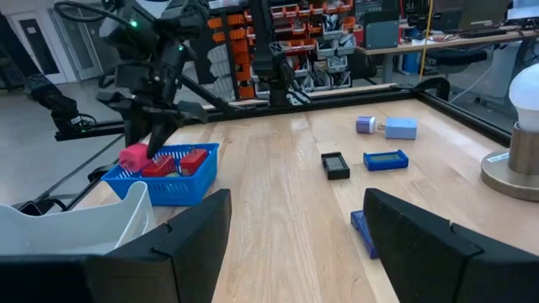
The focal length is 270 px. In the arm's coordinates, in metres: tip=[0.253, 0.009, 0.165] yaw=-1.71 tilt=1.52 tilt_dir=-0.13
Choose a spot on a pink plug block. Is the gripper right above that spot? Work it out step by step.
Pink plug block: pixel (133, 161)
Going straight down, the gripper lands: below the picture
Gap right in the picture: about -0.234 m
Gap up in the picture: about 0.279 m
Picture right, in the arm's axes = (cos(yaw), sin(yaw)) = (cos(-1.71), sin(-1.71)) = (-0.139, -0.990)
Picture up, in the arm's axes = (-sin(yaw), cos(yaw)) = (0.990, -0.139)
Move = gap right * picture right + gap up * picture up = -0.234 * (-0.139, -0.990) + 0.279 * (0.990, -0.139) = (0.309, 0.193) m
New position = tip + move = (0.253, 0.009) + (0.309, 0.193) = (0.562, 0.202) m
Distance to move = sqrt(0.309^2 + 0.193^2) = 0.364 m
Lined up (within 0.02 m)? 0.364 >= 0.02, so no
